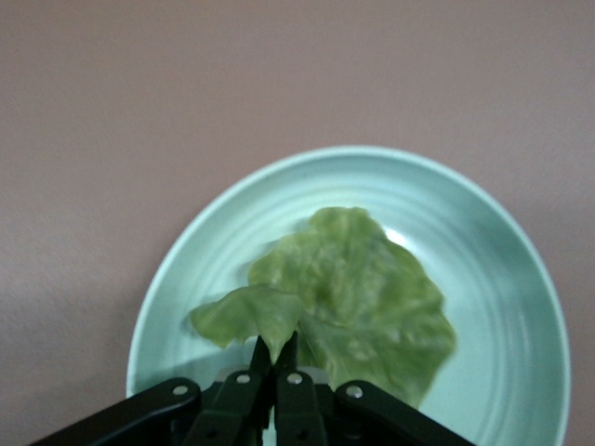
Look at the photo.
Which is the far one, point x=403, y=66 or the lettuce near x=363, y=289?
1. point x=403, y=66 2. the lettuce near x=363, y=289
1. point x=403, y=66
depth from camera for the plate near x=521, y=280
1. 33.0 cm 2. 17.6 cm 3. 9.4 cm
2. 17.6 cm
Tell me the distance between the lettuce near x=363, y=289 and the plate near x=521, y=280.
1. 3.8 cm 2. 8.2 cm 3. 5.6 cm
2. 8.2 cm
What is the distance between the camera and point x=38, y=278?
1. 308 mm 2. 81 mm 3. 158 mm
3. 158 mm
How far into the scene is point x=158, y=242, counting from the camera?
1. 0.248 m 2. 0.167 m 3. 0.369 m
2. 0.167 m
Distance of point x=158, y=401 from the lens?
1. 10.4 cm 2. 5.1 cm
1. 10.4 cm
